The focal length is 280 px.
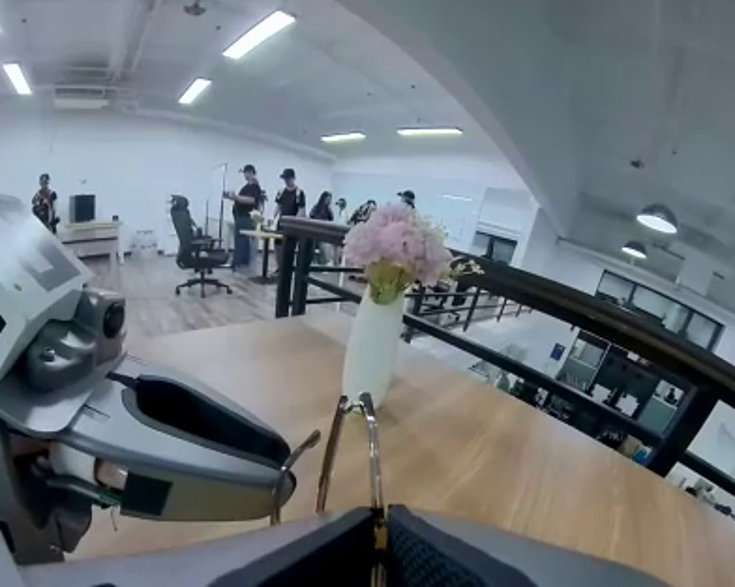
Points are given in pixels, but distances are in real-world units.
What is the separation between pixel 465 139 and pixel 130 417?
541.1 cm

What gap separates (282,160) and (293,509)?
6.332 meters

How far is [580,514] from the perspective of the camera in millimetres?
240

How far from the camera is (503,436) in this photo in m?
0.399

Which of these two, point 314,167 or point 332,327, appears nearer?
point 332,327

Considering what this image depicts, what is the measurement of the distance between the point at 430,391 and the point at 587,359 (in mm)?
6091

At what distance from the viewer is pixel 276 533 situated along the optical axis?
0.213 feet

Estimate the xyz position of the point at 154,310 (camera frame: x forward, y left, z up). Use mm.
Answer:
(2560, 2167, -71)

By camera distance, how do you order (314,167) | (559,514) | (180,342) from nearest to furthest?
1. (559,514)
2. (180,342)
3. (314,167)

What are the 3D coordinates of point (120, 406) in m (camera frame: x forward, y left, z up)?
(0.091, 0.104, -0.040)

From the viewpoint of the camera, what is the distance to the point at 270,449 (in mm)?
145

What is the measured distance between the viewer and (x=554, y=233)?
501.2cm

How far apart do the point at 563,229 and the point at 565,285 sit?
578.0 cm

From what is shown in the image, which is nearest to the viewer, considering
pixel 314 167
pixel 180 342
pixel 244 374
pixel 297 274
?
pixel 244 374

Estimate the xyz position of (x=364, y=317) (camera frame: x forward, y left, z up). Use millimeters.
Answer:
(388, 4, -33)

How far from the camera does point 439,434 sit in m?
0.384

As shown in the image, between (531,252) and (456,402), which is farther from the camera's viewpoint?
(531,252)

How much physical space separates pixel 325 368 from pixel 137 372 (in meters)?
0.416

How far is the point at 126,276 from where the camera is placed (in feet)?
11.681

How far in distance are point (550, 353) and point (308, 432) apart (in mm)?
6171

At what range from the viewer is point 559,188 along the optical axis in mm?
3735

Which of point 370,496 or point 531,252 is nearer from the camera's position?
point 370,496

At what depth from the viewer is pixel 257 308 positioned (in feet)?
10.048
